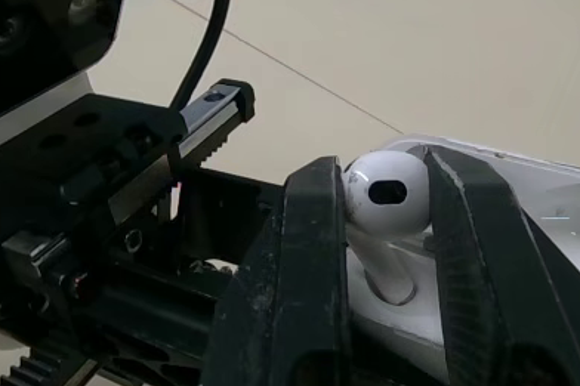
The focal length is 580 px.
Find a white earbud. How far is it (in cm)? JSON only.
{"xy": [386, 182], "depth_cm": 9.2}
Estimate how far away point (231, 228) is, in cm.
14.5
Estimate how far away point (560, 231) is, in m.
0.098
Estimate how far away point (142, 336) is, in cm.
10.7
